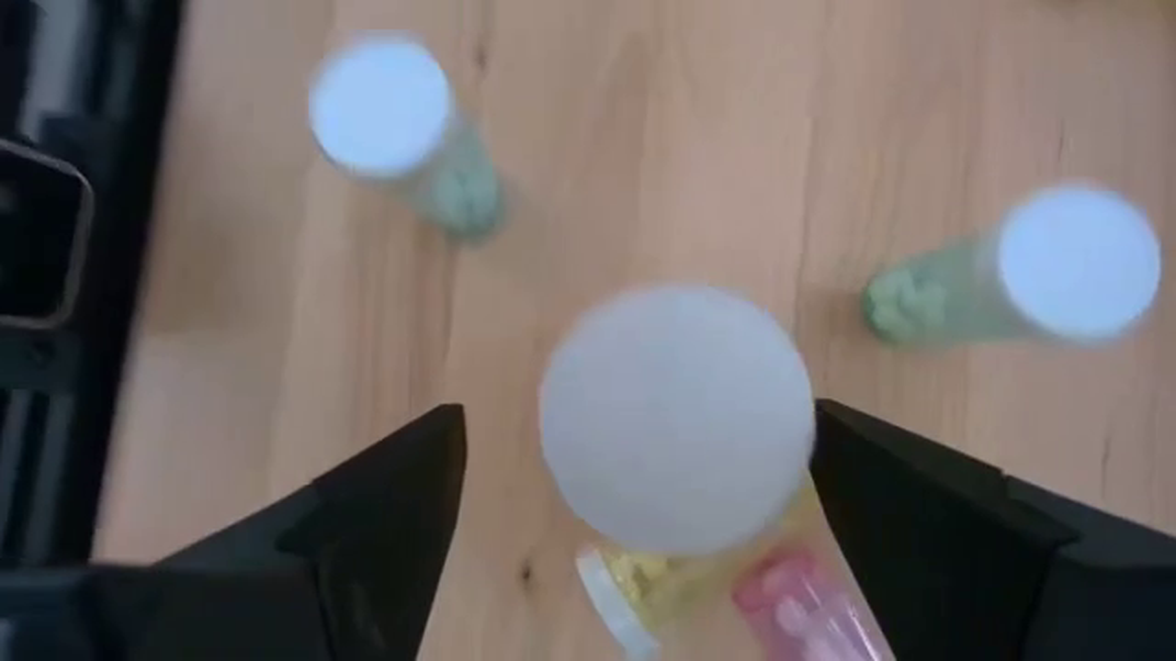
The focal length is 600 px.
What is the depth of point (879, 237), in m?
0.163
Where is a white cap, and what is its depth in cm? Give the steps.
Pixel: (381, 94)
Endpoints: (319, 138), (445, 75)
Size in pixels = √((445 − 319)² + (138 − 75)²) = 141 px
Real size ≈ 2.6 cm
Distance = focal length × real size ÷ size in pixels = 600 × 2.6 ÷ 141 = 11.1 cm
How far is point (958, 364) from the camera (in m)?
0.159
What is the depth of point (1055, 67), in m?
0.164
